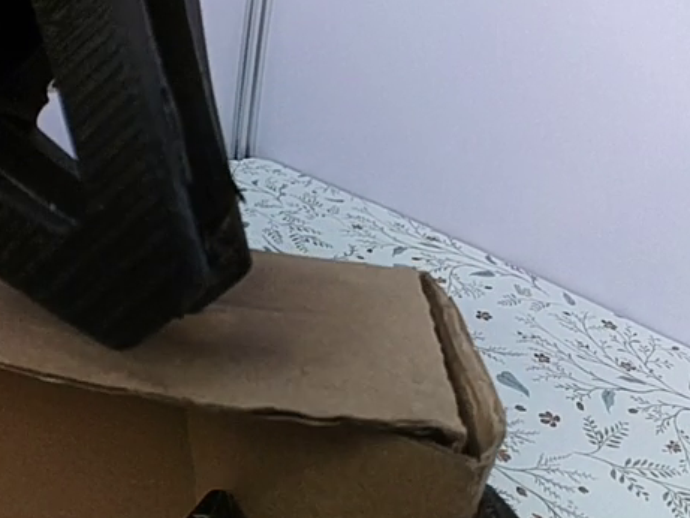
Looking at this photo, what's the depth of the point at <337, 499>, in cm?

7.8 centimeters

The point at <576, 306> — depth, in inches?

20.1 inches

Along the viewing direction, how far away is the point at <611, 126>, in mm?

475 millimeters

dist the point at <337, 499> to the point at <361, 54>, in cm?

67.7 centimeters

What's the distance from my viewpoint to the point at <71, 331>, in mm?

75 millimeters

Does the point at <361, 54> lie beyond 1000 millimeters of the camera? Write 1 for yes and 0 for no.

0

